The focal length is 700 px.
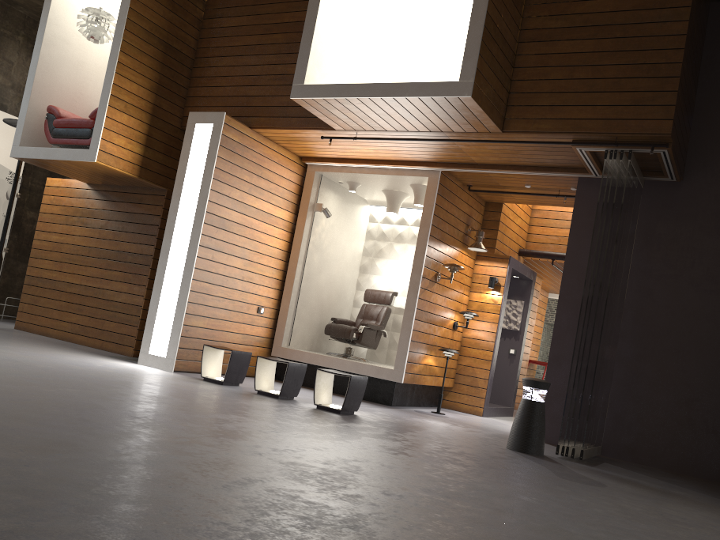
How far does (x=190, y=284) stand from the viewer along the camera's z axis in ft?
26.6

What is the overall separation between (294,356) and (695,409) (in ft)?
16.0

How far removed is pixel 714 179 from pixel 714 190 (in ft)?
0.40

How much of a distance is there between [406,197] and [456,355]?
238 cm

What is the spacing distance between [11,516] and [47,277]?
8.60m

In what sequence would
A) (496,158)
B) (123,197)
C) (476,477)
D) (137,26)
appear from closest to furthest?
(476,477)
(496,158)
(137,26)
(123,197)

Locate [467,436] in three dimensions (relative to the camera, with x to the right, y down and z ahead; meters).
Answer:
(1.07, 1.66, 6.92)

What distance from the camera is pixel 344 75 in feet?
25.9

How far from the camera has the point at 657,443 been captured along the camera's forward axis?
23.5 ft

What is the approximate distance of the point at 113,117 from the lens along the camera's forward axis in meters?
8.41

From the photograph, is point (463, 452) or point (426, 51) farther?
point (426, 51)

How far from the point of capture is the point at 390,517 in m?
3.05

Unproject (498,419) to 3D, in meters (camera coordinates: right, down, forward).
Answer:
(1.96, 2.12, 9.81)

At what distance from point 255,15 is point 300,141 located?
67.5 inches

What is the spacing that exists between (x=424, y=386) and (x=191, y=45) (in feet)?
18.0

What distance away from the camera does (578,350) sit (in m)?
6.71

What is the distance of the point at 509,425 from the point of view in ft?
29.8

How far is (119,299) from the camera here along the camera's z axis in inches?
367

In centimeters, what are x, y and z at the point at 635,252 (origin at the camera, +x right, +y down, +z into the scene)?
(302, -19, 761)

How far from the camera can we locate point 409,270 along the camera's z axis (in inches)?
417

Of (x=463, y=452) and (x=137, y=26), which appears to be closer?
(x=463, y=452)

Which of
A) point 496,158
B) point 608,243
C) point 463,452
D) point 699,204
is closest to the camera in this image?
point 463,452

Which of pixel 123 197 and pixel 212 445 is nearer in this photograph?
pixel 212 445
